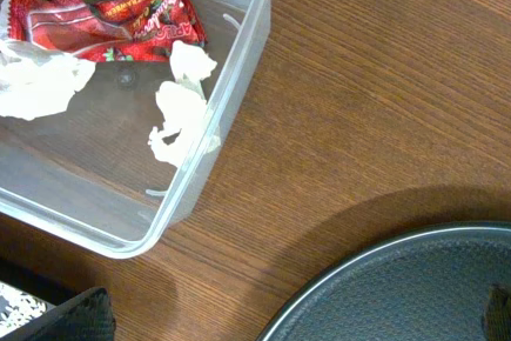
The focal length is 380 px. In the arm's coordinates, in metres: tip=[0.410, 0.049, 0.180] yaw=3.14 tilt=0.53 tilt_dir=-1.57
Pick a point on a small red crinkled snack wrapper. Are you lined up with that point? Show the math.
Small red crinkled snack wrapper: at (102, 18)
Spot straight below the gripper: (301, 234)
Gap right in the image ≈ -0.140 m
Gap up in the image ≈ 0.151 m
Image right, in the arm's axes = (cos(yaw), sin(yaw)) = (cos(3.14), sin(3.14)) = (-1.000, 0.002)
Image up, in the arm's axes = (-sin(yaw), cos(yaw)) = (-0.002, -1.000)
Move = gap right * image right + gap up * image up = -0.140 * (-1.000, 0.002) + 0.151 * (-0.002, -1.000) = (0.140, -0.151) m
New position = tip + move = (0.410, 0.049) + (0.140, -0.151) = (0.550, -0.102) m
Distance to move = sqrt(0.140^2 + (-0.151)^2) = 0.206 m
Lined up (within 0.02 m)? 0.206 >= 0.02, so no
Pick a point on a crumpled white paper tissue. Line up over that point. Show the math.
Crumpled white paper tissue: at (20, 81)
Spot straight below the gripper: (301, 234)
Gap right in the image ≈ -0.191 m
Gap up in the image ≈ 0.104 m
Image right, in the arm's axes = (cos(yaw), sin(yaw)) = (cos(3.14), sin(3.14)) = (-1.000, 0.002)
Image up, in the arm's axes = (-sin(yaw), cos(yaw)) = (-0.002, -1.000)
Move = gap right * image right + gap up * image up = -0.191 * (-1.000, 0.002) + 0.104 * (-0.002, -1.000) = (0.191, -0.104) m
New position = tip + move = (0.410, 0.049) + (0.191, -0.104) = (0.601, -0.055) m
Distance to move = sqrt(0.191^2 + (-0.104)^2) = 0.217 m
Already lined up (within 0.02 m)? 0.217 >= 0.02, so no
